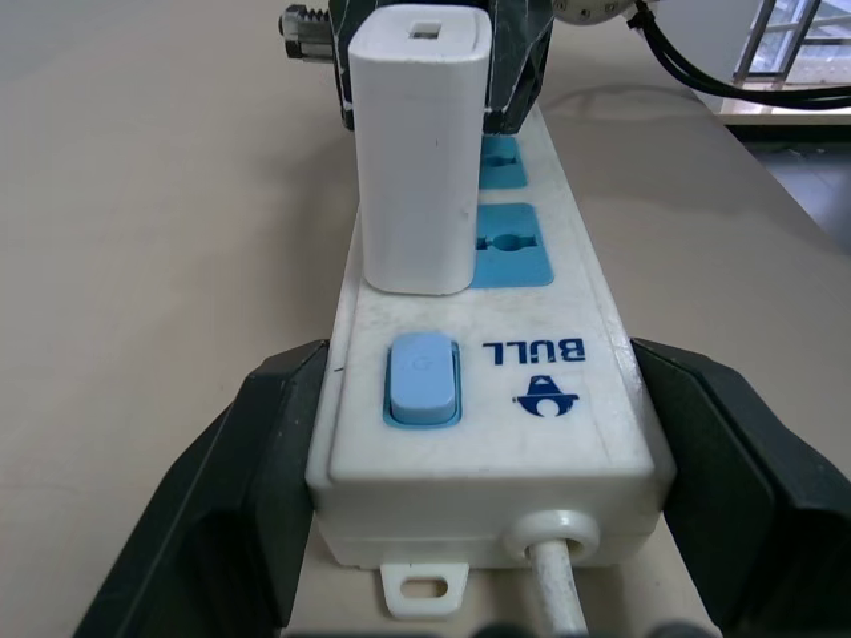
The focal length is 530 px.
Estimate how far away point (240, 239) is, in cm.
17.9
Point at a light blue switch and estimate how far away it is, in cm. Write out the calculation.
Pixel: (423, 398)
Edge pixels: (390, 378), (454, 378)
Size in the image = 454 - 390 = 64 px
Actual size ~ 1.1 cm
Depth = focal length * actual size / size in the image = 530 * 1.1 / 64 = 9.1 cm
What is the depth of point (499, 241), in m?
0.124
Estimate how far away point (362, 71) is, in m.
0.082
